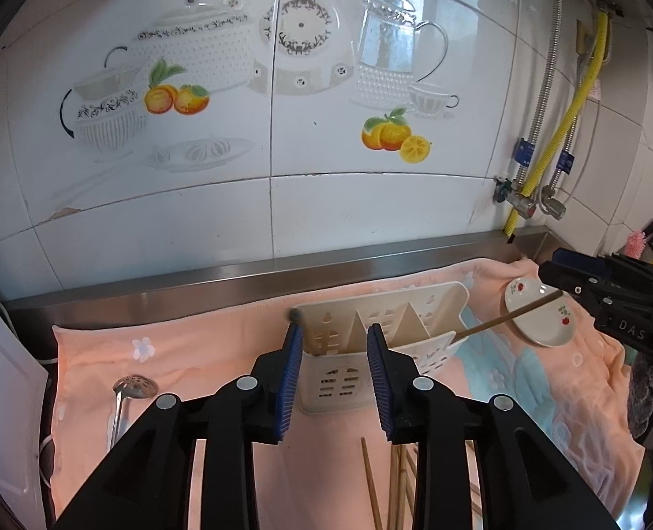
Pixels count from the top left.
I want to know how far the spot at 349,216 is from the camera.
33.9 cm.
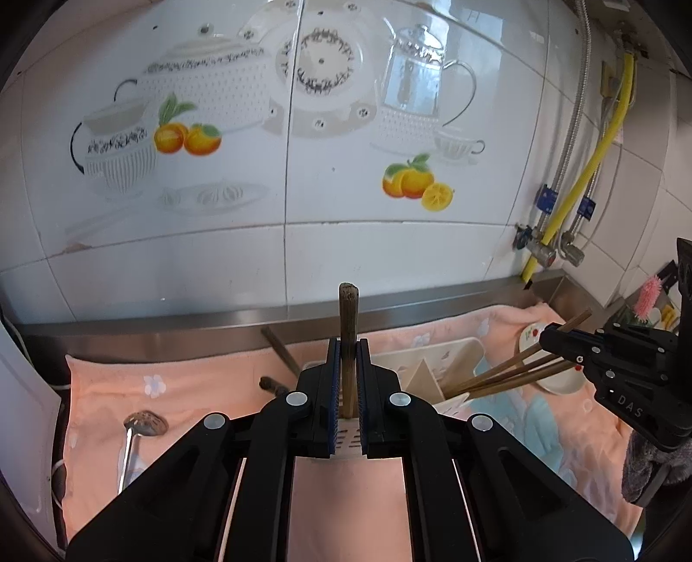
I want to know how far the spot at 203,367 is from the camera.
29.3 cm.
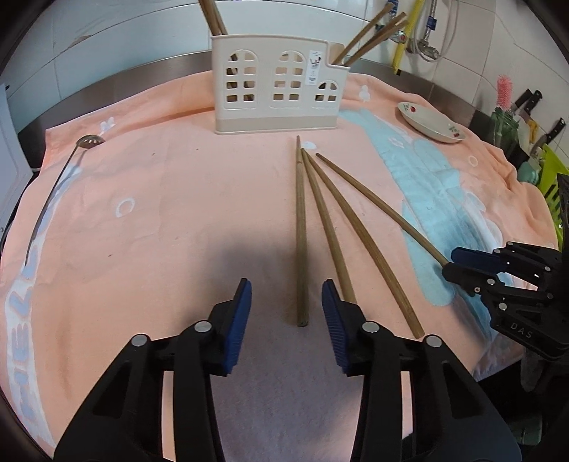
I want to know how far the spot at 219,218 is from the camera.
18.0 cm.
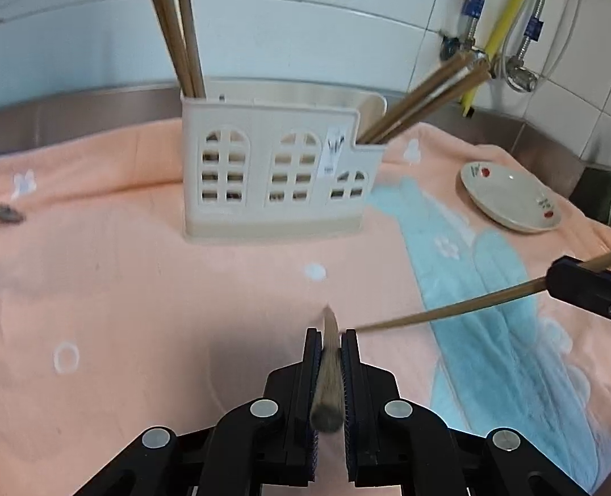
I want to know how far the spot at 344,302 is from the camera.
30.5 cm.
